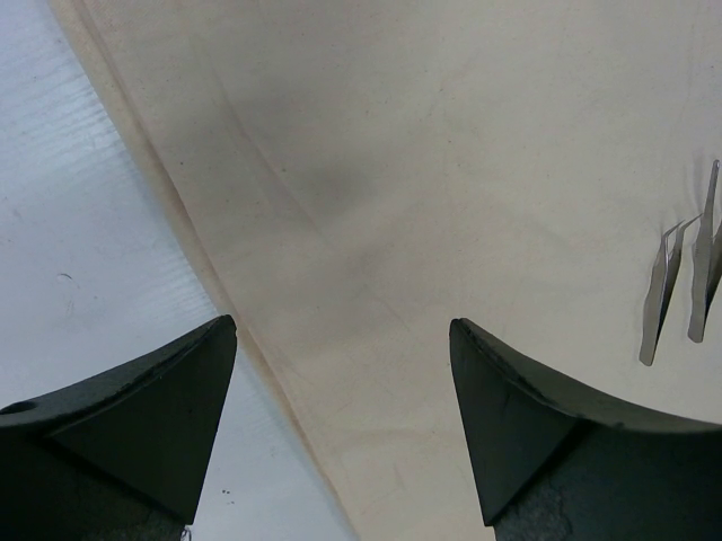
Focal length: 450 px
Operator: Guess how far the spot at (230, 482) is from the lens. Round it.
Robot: 27 cm
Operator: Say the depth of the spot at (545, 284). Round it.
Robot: 26 cm
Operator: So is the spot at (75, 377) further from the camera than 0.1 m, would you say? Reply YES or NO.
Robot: YES
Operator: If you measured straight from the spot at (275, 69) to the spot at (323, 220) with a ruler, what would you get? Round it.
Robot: 7 cm
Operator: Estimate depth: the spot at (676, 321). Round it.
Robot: 31 cm
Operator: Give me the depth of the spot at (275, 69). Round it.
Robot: 18 cm
